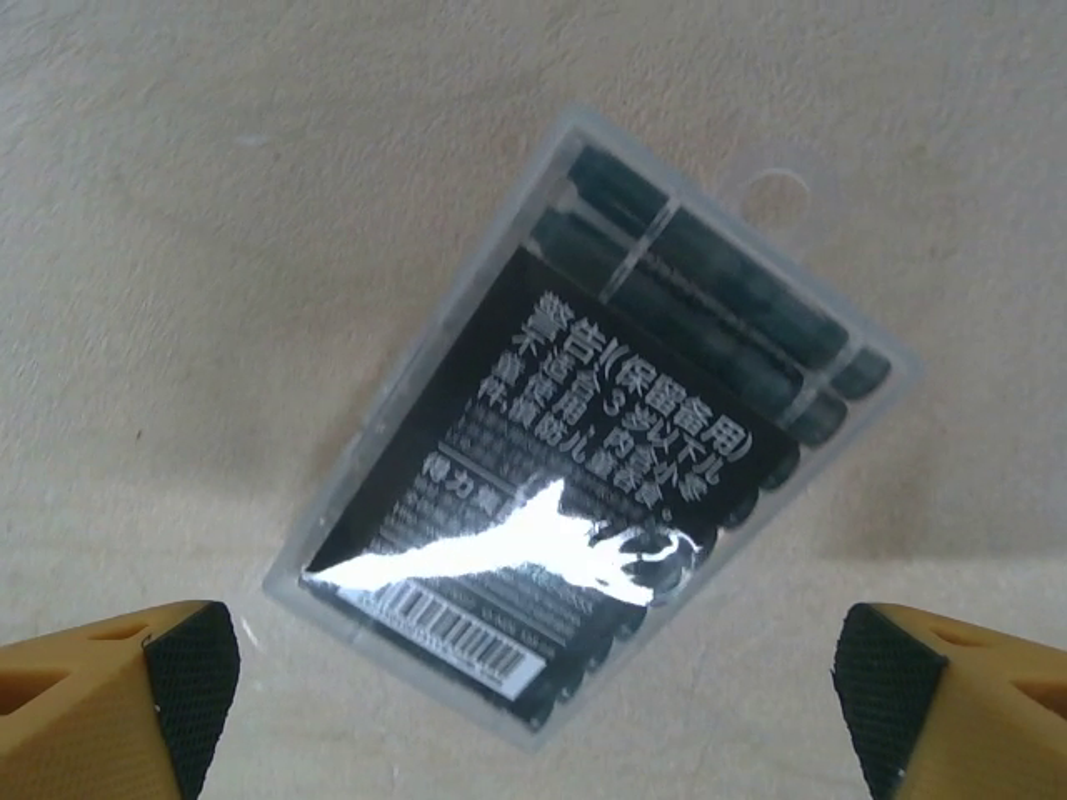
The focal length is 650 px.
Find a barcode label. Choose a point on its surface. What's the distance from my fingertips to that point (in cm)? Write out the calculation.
Where the fingertips would meet: pixel (543, 645), depth ≈ 9.4 cm
Barcode label: pixel (520, 665), depth ≈ 10.3 cm
Ahead = object depth - fingertip depth = 10.3 - 9.4 = 0.9 cm
Right of the fingertips ≈ -0.3 cm
Down from the fingertips ≈ 0.7 cm
Distance = √(ahead² + right² + down²) = √(0.9² + (-0.3)² + 0.7²) = 1.2 cm
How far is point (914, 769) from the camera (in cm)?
7.7
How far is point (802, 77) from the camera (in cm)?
7.9
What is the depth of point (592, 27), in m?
0.080
